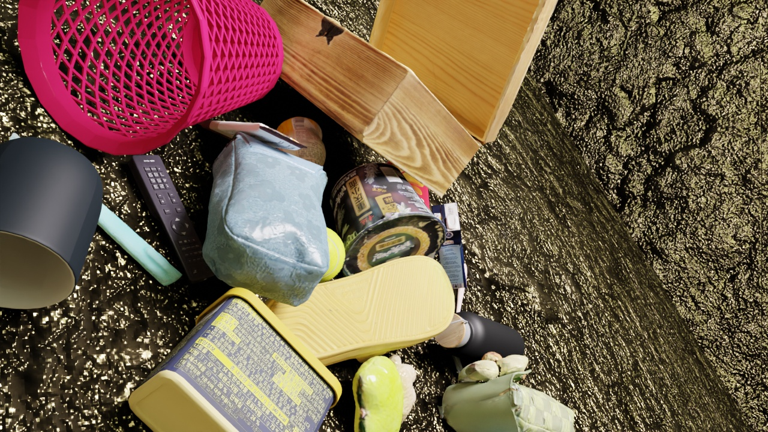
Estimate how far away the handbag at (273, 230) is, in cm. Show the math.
Edges: (265, 144), (265, 297)
Physical size across the line of sight ~ 15.2 cm
Size in the image = 297 - 144 = 153 px
Focal length ~ 550 px
Distance from the camera = focal length * physical size / size in the image = 550 * 15.2 / 153 = 54.6 cm
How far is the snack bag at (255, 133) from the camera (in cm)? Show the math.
Edges: (200, 124), (306, 147)
Physical size across the line of sight ~ 11.9 cm
Size in the image = sqrt((306 - 200)**2 + (147 - 124)**2) = 108 px
Distance from the camera = focal length * physical size / size in the image = 550 * 11.9 / 108 = 60.6 cm
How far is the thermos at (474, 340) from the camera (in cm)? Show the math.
Edges: (448, 325), (524, 354)
Physical size across the line of sight ~ 11.1 cm
Size in the image = sqrt((524 - 448)**2 + (354 - 325)**2) = 81 px
Distance from the camera = focal length * physical size / size in the image = 550 * 11.1 / 81 = 75.4 cm
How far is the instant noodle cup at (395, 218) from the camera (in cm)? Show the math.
Edges: (343, 242), (442, 221)
Physical size across the line of sight ~ 13.0 cm
Size in the image = sqrt((442 - 343)**2 + (242 - 221)**2) = 101 px
Distance from the camera = focal length * physical size / size in the image = 550 * 13.0 / 101 = 70.8 cm
